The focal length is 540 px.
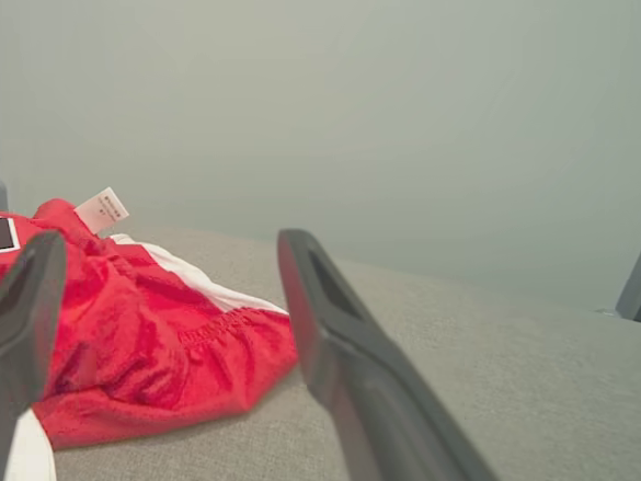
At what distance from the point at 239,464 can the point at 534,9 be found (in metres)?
0.624

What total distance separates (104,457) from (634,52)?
70.9cm

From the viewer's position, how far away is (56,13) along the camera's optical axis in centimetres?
71.5

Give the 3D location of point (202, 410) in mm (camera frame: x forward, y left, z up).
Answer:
(279, 61, -88)

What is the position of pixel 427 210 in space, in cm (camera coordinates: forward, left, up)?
(79.0, -14.1, 4.3)

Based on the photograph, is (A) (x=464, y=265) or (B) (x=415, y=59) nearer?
(B) (x=415, y=59)

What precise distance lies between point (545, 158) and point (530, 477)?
52.0cm

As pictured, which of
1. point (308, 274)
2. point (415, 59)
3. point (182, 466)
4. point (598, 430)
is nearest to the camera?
point (308, 274)

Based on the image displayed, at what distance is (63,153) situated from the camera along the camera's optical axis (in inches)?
31.79

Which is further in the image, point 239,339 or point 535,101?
point 535,101

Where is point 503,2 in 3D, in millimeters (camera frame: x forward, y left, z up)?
(676, -210, 280)

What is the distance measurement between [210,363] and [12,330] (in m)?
0.249

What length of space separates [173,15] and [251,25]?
0.366 ft

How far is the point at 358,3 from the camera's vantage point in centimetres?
68.7

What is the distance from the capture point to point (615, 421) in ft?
1.209

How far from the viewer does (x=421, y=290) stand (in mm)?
495

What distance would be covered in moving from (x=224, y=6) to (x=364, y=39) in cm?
19.0

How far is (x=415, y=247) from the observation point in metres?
0.813

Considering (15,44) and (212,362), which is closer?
(212,362)

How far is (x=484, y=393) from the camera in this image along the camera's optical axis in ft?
1.200

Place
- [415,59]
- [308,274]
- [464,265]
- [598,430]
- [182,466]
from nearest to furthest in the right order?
[308,274], [182,466], [598,430], [415,59], [464,265]

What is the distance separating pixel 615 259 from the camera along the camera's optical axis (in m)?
0.793

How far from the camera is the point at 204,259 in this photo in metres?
0.474
